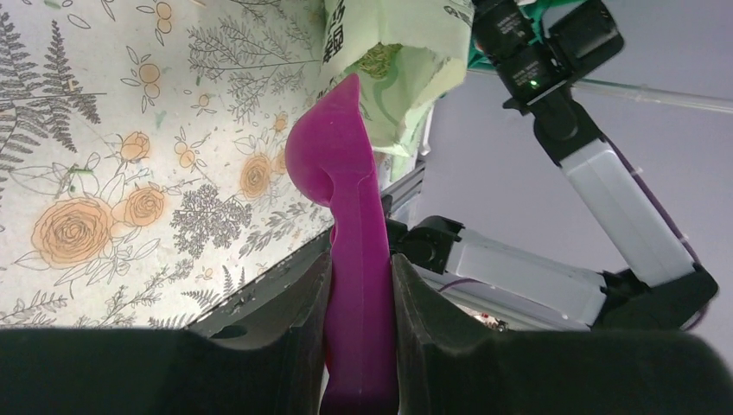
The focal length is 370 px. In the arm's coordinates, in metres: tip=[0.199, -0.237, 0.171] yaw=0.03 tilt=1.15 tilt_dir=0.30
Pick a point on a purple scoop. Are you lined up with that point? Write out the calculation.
Purple scoop: at (329, 157)
Where the gripper would land, going straight down: (99, 171)
Offset right in the picture ≈ 0.037 m
Offset up in the picture ≈ 0.020 m
Picture right, in the arm's axes = (cos(yaw), sin(yaw)) = (cos(0.03), sin(0.03)) = (1.000, 0.030)
Picture up, in the arm's axes = (-sin(yaw), cos(yaw)) = (-0.030, 1.000)
Move = offset right × picture right + offset up × picture up = 0.037 × (1.000, 0.030) + 0.020 × (-0.030, 1.000) = (0.036, 0.021) m
Target = tip + move = (0.199, -0.237) + (0.036, 0.021) = (0.235, -0.216) m
Length of the move = √(0.036² + 0.021²) = 0.042 m
Lined up (within 0.02 m)? 0.042 ≥ 0.02, so no
